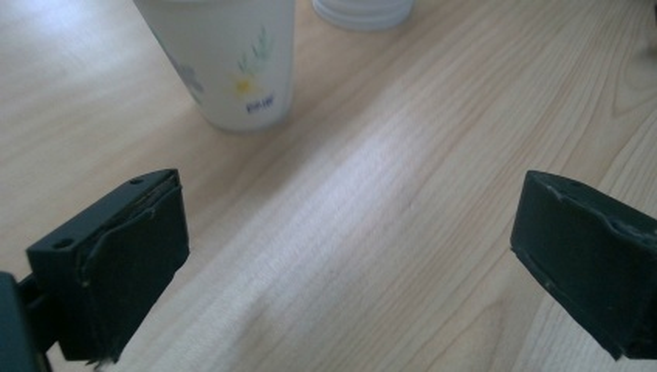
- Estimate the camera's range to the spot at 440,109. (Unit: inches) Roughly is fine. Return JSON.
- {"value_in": 8}
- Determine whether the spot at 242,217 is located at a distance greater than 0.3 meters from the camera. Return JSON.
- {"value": false}
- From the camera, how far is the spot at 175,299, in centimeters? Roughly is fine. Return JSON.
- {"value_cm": 14}
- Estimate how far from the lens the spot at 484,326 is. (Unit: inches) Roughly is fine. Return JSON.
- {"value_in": 5}
